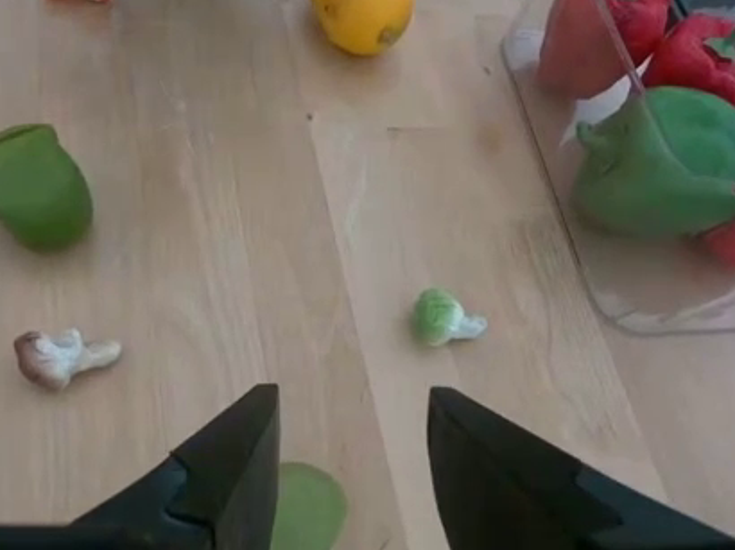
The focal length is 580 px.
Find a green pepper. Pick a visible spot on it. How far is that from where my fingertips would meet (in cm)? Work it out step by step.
Where the fingertips would meet: pixel (363, 405), depth ≈ 10.9 cm
Green pepper: pixel (669, 167), depth ≈ 28.5 cm
Ahead = object depth - fingertip depth = 28.5 - 10.9 = 17.6 cm
Right of the fingertips ≈ 16.9 cm
Down from the fingertips ≈ -8.7 cm
Straight-line distance = sqrt(ahead^2 + right^2 + down^2) = sqrt(17.6^2 + 16.9^2 + (-8.7)^2) = 25.9 cm
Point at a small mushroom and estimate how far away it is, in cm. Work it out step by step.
Position in the image: (56, 357)
Edges: (19, 362), (119, 357)
Span in the image = sqrt((119 - 19)^2 + (362 - 357)^2) = 100 px
Physical span ≈ 3.8 cm
Depth = focal length * physical span / span in the image = 580 * 3.8 / 100 = 22.0 cm
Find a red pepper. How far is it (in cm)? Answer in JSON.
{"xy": [705, 60], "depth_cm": 32.0}
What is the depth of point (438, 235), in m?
0.320
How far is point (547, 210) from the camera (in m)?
0.347
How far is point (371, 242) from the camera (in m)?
0.307
